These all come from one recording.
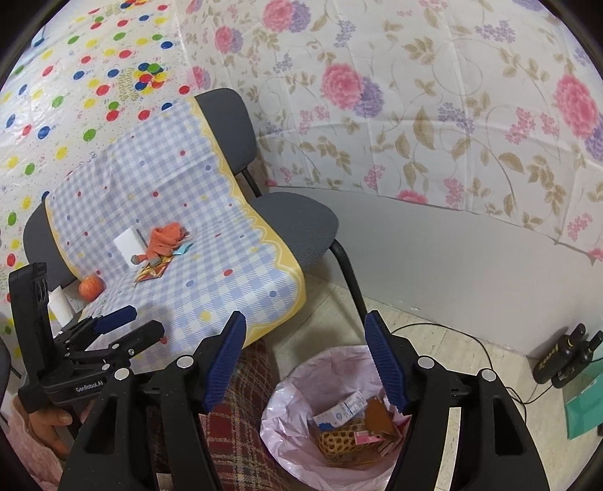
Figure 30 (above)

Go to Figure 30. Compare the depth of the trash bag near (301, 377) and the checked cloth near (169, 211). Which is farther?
The checked cloth
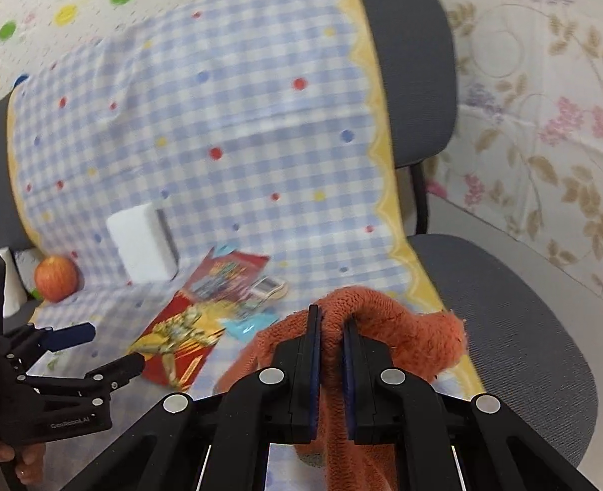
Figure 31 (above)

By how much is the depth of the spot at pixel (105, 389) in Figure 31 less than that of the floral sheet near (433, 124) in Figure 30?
7.1 inches
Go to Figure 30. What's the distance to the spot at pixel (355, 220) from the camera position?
24.9 inches
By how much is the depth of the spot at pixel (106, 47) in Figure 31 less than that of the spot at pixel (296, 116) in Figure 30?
9.6 inches
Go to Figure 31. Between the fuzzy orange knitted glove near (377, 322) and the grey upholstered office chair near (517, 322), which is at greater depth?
The grey upholstered office chair
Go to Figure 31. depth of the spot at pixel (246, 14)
11.8 inches
